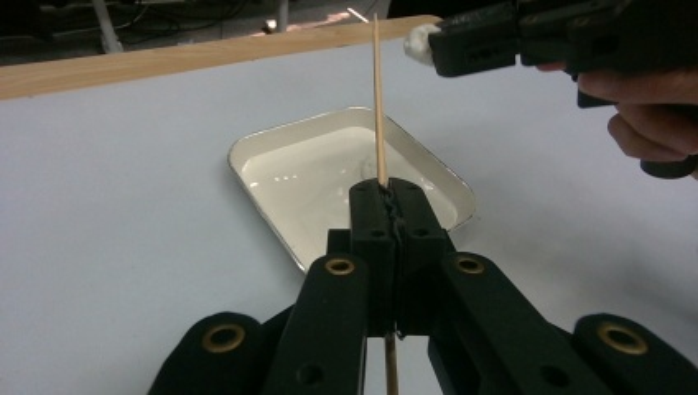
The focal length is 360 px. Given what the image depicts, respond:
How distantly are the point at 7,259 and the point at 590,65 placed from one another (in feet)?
1.006

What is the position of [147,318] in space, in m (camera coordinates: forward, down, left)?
(0.194, 0.066, 0.110)

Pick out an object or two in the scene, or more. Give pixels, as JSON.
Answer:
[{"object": "wooden skewer", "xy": [379, 99]}]

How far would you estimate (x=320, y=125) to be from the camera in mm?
315

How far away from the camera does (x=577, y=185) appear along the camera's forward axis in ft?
1.097

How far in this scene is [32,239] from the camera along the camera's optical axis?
0.214 metres

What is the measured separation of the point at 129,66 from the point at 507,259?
0.423 m

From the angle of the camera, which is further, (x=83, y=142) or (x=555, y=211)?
(x=555, y=211)

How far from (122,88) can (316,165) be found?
0.659ft

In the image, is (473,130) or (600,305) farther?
(473,130)

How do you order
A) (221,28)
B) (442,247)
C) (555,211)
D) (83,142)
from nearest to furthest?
(442,247), (83,142), (555,211), (221,28)

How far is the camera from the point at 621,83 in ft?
0.482

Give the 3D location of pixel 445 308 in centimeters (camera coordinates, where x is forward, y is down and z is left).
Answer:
(7.0, 2.2, -1.9)

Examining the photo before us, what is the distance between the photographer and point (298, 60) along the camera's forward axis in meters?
0.414

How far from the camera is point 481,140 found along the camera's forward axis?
0.358 meters

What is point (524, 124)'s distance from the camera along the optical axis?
395mm

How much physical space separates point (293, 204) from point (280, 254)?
0.139 feet

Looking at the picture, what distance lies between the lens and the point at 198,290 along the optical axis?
0.684 feet
